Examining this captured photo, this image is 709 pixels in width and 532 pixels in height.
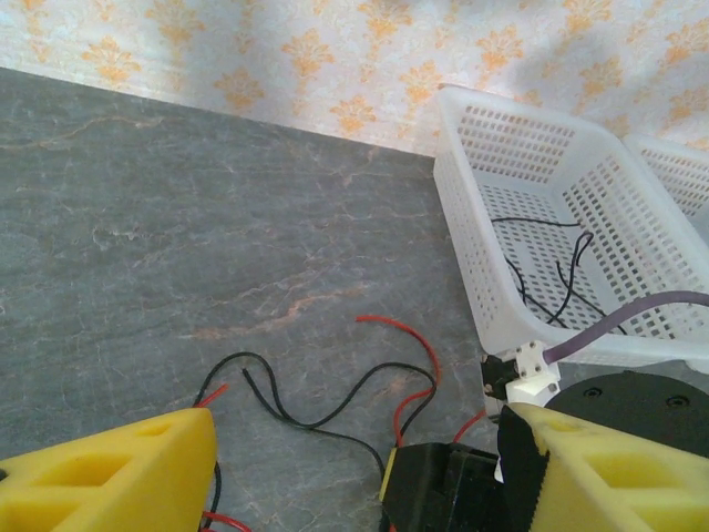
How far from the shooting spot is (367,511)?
0.310m

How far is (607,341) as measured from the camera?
329mm

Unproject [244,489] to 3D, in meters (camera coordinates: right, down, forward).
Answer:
(-0.072, 0.152, 0.297)

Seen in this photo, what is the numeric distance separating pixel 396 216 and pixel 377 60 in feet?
0.601

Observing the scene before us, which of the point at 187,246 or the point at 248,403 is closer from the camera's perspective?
the point at 248,403

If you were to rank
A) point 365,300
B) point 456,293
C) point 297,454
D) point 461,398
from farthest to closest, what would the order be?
1. point 456,293
2. point 365,300
3. point 461,398
4. point 297,454

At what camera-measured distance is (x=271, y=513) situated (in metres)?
0.293

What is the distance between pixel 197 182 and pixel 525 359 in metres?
0.364

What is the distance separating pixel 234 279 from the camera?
0.398 meters

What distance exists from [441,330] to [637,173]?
330 millimetres

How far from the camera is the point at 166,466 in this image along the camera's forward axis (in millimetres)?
74

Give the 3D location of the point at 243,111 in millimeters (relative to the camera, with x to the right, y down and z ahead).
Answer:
(-133, -195, 544)

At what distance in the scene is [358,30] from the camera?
0.479 metres

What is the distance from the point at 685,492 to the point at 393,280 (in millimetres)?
393

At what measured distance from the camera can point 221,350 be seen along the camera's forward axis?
0.353 metres

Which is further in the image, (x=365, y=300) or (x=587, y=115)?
(x=587, y=115)

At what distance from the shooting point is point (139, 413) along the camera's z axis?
12.09 inches

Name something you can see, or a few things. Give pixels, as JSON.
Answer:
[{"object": "red wire", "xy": [412, 333]}, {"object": "black wire", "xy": [322, 419]}]
